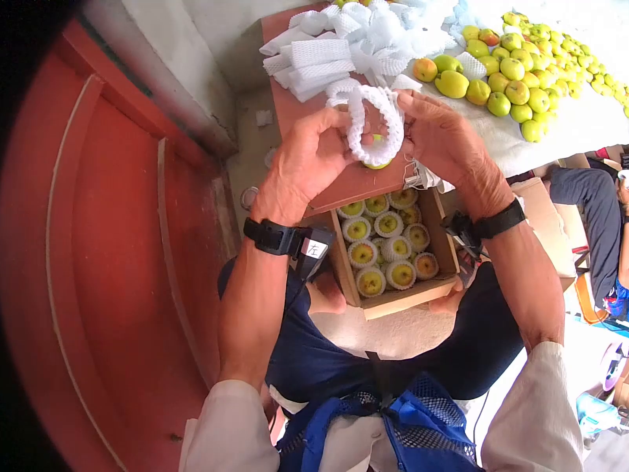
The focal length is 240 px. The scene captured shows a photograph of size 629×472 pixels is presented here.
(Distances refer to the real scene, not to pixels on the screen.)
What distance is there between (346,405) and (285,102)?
58.9 centimetres

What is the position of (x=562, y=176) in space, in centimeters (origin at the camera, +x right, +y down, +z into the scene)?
(78.9, -21.3, 45.1)

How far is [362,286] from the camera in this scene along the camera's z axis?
0.629 metres

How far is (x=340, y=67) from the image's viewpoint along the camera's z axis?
0.423 meters

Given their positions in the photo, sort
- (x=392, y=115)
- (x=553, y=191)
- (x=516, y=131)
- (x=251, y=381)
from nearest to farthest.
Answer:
(x=392, y=115) < (x=251, y=381) < (x=516, y=131) < (x=553, y=191)

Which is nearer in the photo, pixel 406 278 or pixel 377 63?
pixel 377 63

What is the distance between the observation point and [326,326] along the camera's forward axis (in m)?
0.811

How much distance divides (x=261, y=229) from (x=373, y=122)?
0.176 metres

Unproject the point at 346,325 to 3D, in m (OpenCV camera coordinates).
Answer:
(0.103, 0.306, 0.788)

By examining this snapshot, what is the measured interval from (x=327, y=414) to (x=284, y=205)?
253 millimetres

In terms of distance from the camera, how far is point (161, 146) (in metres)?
0.520

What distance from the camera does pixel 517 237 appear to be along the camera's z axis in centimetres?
20.7

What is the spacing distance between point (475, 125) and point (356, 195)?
0.324m

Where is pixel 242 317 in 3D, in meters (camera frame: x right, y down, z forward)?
(-0.093, 0.099, 0.280)

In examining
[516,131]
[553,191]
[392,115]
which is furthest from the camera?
[553,191]

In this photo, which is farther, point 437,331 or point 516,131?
point 437,331

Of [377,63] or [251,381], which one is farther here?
[377,63]

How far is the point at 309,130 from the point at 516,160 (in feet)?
1.556

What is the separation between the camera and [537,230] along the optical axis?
1.937 feet

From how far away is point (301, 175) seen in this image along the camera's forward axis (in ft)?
0.858

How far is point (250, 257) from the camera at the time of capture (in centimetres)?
27.8

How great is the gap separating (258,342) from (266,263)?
0.112 m

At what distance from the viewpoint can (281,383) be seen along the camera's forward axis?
1.278ft
